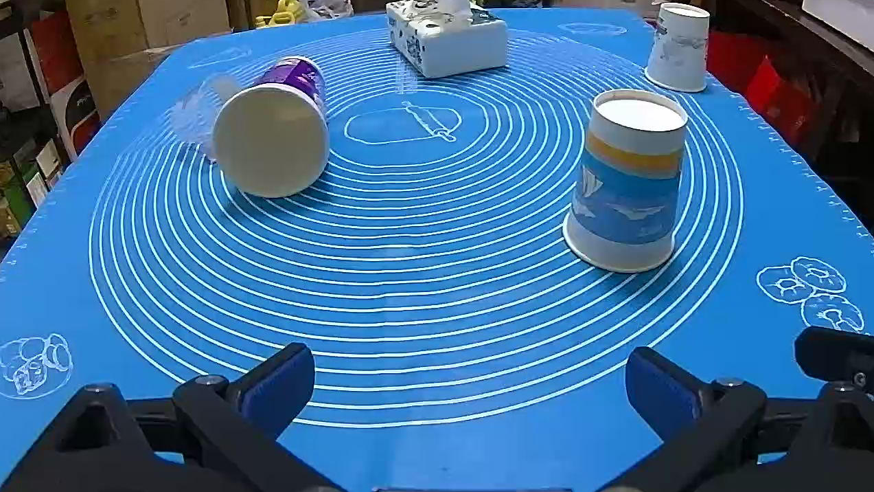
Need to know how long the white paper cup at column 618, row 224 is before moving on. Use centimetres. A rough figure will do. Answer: 10
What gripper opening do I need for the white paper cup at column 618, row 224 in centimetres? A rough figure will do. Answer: 5
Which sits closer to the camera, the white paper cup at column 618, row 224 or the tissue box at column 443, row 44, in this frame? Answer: white paper cup
